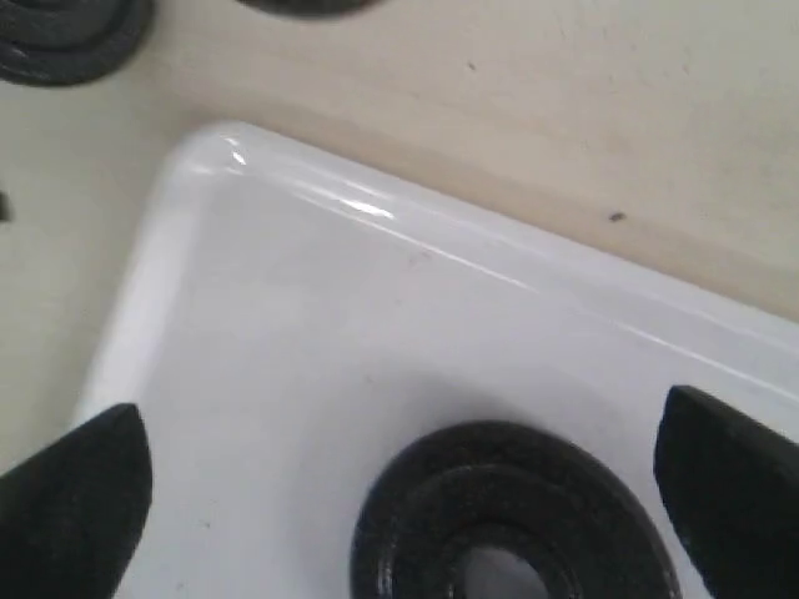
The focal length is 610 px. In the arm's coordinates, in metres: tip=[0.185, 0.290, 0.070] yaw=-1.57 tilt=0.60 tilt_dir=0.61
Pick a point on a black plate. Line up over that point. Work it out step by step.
Black plate: at (512, 530)
Spot straight below the gripper: (480, 413)
Gap right in the image ≈ 0.009 m
Gap up in the image ≈ -0.031 m
Image right, in the arm's axes = (cos(yaw), sin(yaw)) = (cos(-1.57), sin(-1.57)) = (0.001, -1.000)
Image up, in the arm's axes = (-sin(yaw), cos(yaw)) = (1.000, 0.001)
Move = gap right × image right + gap up × image up = 0.009 × (0.001, -1.000) + (-0.031) × (1.000, 0.001) = (-0.031, -0.009) m
Target = tip + move = (0.185, 0.290) + (-0.031, -0.009) = (0.154, 0.281) m
Distance to move = √((-0.031)² + (-0.009)²) = 0.032 m
Lined up before the move (within 0.02 m)? 0.032 ≥ 0.02, so no
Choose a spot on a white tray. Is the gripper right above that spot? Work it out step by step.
White tray: at (289, 325)
Spot straight below the gripper: (480, 413)
Gap right in the image ≈ -0.070 m
Gap up in the image ≈ 0.026 m
Image right, in the arm's axes = (cos(yaw), sin(yaw)) = (cos(-1.57), sin(-1.57)) = (0.001, -1.000)
Image up, in the arm's axes = (-sin(yaw), cos(yaw)) = (1.000, 0.001)
Move = gap right × image right + gap up × image up = -0.070 × (0.001, -1.000) + 0.026 × (1.000, 0.001) = (0.026, 0.070) m
Target = tip + move = (0.185, 0.290) + (0.026, 0.070) = (0.211, 0.360) m
Distance to move = √(0.026² + 0.070²) = 0.075 m
Lined up (within 0.02 m)? 0.075 ≥ 0.02, so no
